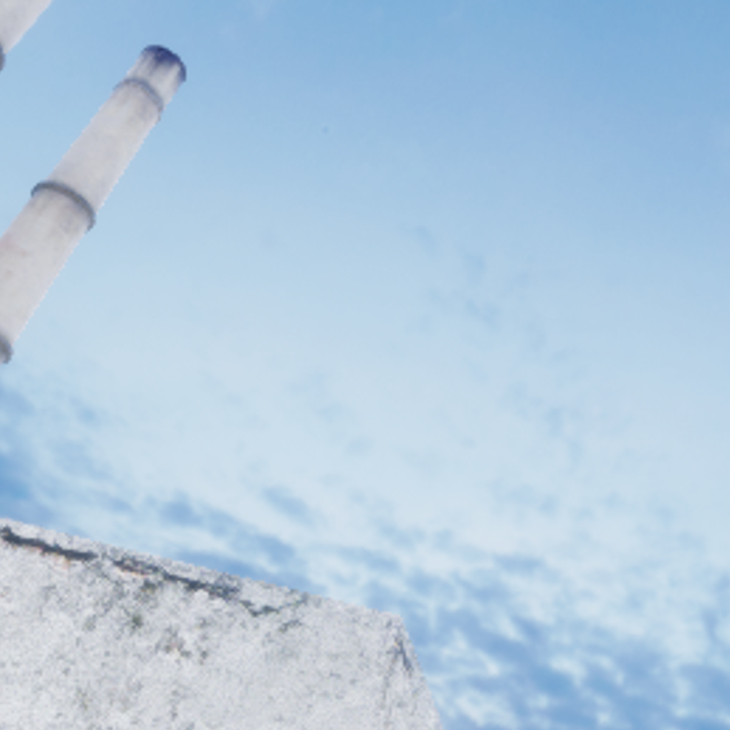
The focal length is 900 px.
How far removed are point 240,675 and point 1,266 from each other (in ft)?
86.9

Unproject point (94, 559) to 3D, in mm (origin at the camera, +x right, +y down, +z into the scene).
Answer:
(-2373, 1720, 8123)

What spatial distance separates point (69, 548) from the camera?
324 inches

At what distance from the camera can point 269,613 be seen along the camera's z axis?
7.53 metres

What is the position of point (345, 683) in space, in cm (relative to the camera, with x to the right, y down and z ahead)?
(-13, 247, 707)

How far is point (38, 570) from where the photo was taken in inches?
321

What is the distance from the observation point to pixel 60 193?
3263 cm

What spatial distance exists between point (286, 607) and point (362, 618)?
66cm

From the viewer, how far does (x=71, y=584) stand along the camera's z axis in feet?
26.3

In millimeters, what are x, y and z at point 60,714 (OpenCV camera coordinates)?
(-2402, 2779, 7336)

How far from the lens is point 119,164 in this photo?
34671mm

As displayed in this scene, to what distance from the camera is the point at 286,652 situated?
730 cm

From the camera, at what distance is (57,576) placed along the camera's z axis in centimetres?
809

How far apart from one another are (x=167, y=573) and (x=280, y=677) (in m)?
1.43

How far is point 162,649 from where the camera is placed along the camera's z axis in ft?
24.6
